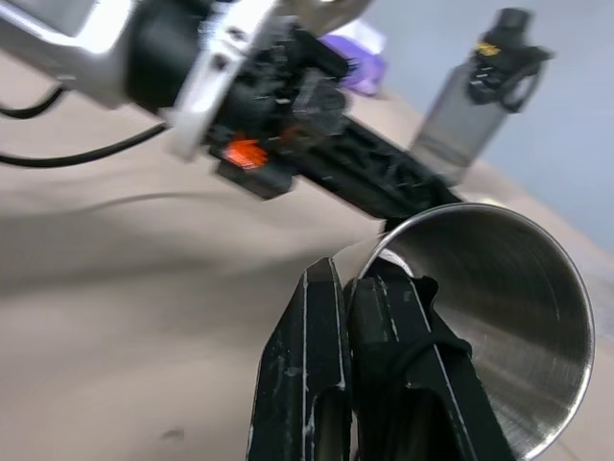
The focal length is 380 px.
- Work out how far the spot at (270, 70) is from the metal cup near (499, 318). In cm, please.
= 10.8
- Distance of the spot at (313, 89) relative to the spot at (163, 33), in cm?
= 5.2
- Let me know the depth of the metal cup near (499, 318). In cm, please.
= 11.6
